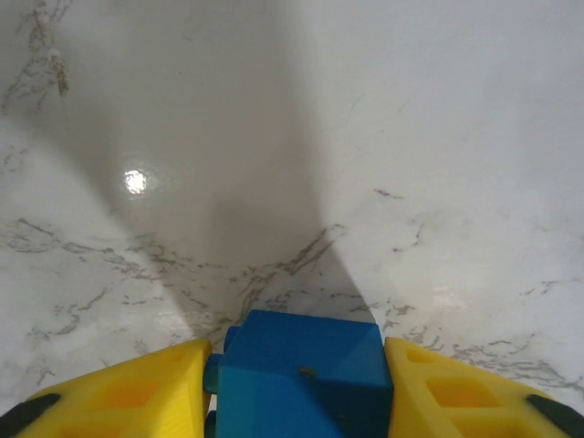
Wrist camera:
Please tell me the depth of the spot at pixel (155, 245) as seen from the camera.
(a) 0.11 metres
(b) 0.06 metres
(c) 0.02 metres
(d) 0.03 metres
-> a
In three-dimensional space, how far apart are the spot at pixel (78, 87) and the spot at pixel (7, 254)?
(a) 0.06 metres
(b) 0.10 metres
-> a
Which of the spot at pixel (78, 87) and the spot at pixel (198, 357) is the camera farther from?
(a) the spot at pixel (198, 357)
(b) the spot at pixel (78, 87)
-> b
